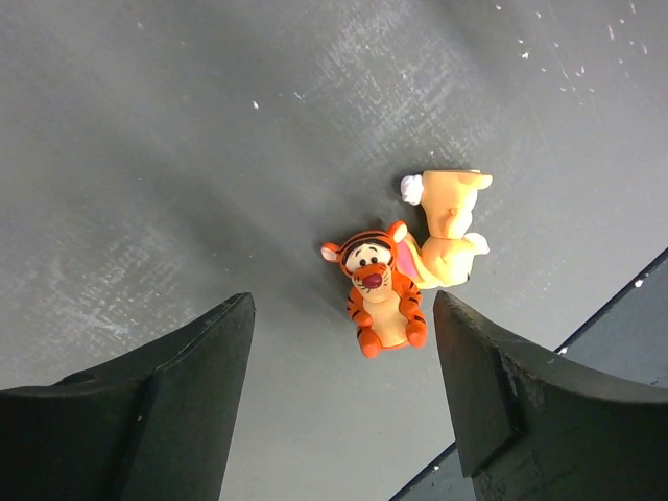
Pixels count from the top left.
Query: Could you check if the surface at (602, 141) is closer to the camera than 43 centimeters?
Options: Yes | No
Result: Yes
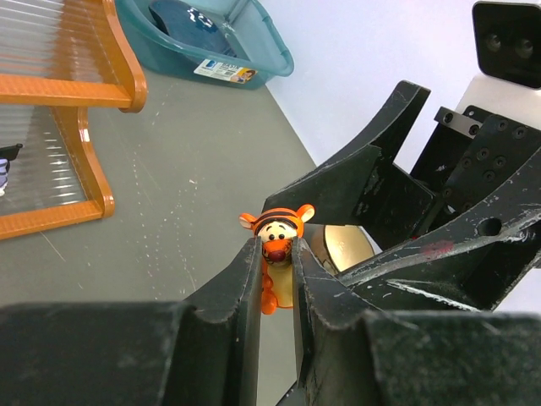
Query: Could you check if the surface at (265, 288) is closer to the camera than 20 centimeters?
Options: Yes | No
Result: Yes
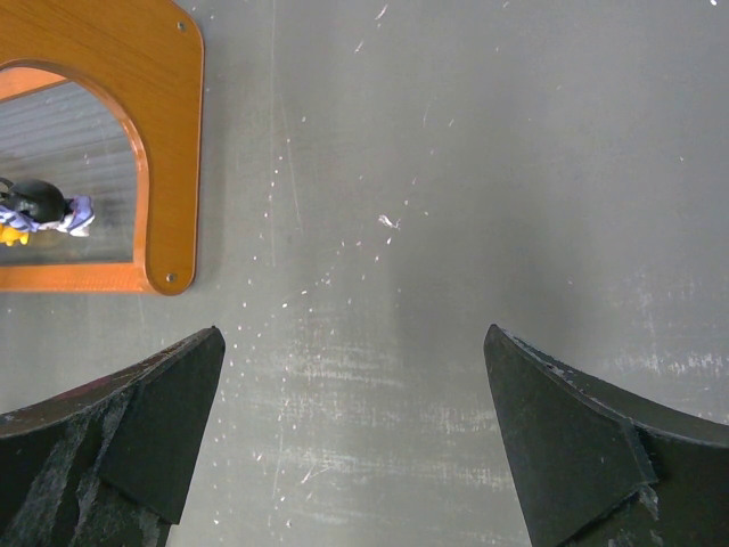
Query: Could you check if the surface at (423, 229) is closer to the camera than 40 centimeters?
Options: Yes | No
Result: Yes
